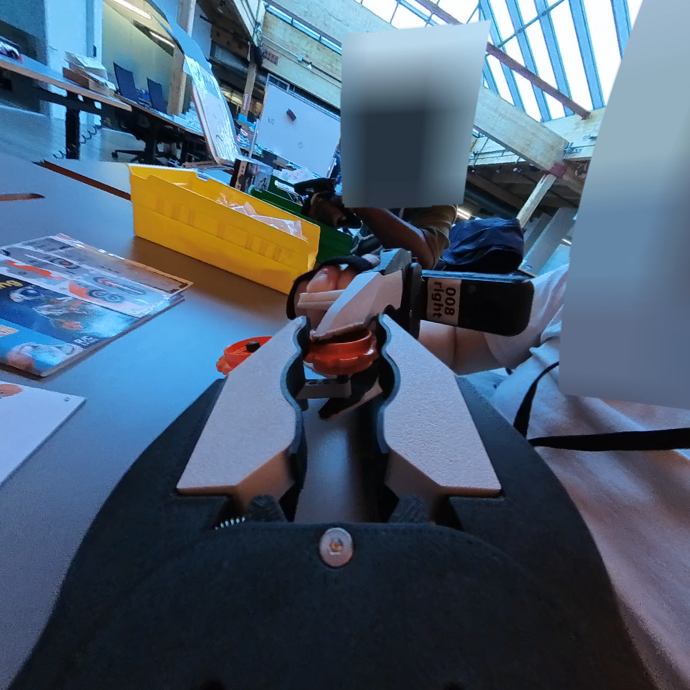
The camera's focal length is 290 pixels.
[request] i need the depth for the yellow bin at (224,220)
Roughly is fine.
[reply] That's 45 centimeters.
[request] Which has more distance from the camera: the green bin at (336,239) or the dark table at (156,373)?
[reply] I'd go with the green bin.
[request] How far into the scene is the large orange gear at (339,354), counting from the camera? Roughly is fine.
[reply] Somewhere near 13 centimeters.
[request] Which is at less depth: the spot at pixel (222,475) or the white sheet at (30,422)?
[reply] The spot at pixel (222,475) is closer to the camera.
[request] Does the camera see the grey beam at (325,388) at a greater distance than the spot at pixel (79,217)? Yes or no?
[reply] No.
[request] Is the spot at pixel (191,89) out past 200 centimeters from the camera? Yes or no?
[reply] No.
